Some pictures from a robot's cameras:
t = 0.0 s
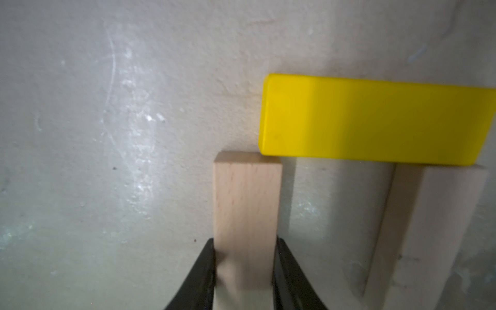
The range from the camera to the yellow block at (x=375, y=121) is 0.070 meters.
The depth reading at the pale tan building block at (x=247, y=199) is 0.077 meters.
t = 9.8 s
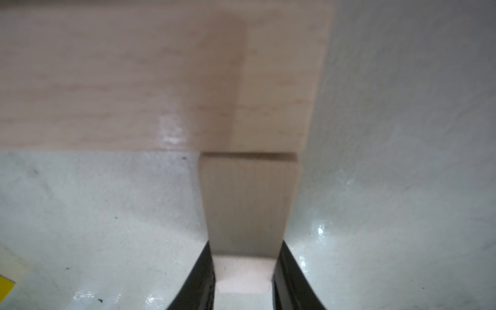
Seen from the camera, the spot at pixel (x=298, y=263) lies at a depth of 0.111 meters.
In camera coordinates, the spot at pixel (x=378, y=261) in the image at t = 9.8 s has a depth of 0.108 meters.
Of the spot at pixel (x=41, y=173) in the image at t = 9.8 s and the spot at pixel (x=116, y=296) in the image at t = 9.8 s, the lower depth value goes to the spot at pixel (x=41, y=173) in the image at t = 9.8 s.
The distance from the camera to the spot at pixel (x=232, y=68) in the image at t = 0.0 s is 0.076 meters.
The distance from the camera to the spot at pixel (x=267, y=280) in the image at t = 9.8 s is 0.090 meters.
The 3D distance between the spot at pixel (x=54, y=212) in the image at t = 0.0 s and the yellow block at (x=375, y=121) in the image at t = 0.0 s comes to 0.161 meters.
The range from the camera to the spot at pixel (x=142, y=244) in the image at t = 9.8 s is 0.100 meters.
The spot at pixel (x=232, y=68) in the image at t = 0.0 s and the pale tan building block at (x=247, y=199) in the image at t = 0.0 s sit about 0.054 meters from each other.
